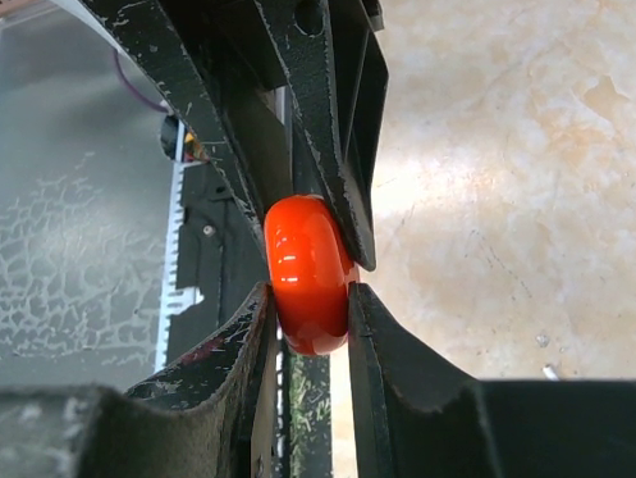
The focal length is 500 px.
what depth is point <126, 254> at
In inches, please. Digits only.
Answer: 20.7
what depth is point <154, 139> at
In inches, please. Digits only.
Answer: 22.2
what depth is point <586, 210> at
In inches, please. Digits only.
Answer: 14.6
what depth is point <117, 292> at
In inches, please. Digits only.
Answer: 20.2
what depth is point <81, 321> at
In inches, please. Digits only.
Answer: 20.4
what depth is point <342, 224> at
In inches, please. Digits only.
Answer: 6.1
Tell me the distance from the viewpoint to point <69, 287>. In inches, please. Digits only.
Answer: 21.2
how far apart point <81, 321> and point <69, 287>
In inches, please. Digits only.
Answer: 1.7
